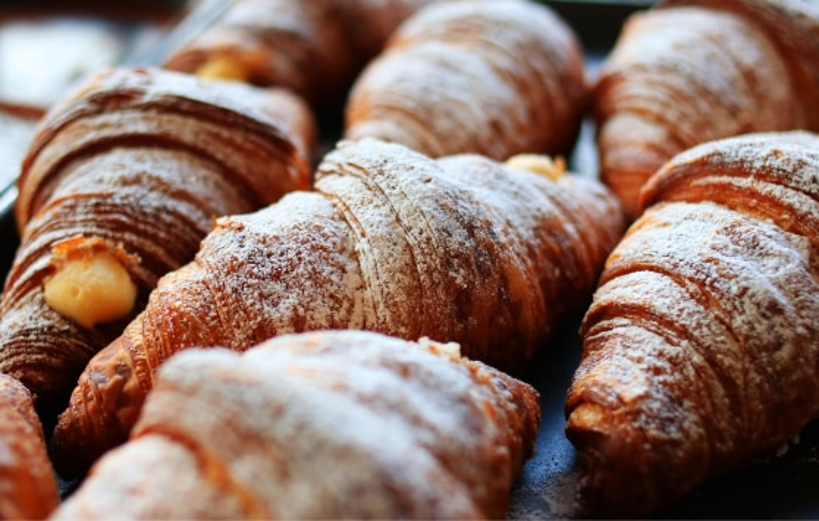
(1) Let me check the distance from the sugar-dusted croissant at pixel x=366, y=272 to the point at x=150, y=239. Reply in plain English.
Solution: 6.7 centimeters
(2) Estimate the distance from the camera to the sugar-dusted croissant at pixel x=366, y=272. Reply in plain English.
Solution: I'd estimate 32.2 centimeters.
(3) Can you tell how far the point at x=150, y=239 is from the camera? Reply in plain English.
Solution: 35.2 centimeters, roughly.
(4) I'd like the distance from the camera to the point at x=106, y=373. Reply in plain English.
Solution: About 31.4 centimeters.
(5) distance from the point at x=212, y=328 to the point at x=106, y=373? Reply in plain English.
Solution: About 2.7 centimeters.
(6) Tell me the distance from the camera to the point at x=716, y=244. Reply in plain English.
Solution: It's 32.1 centimeters away.
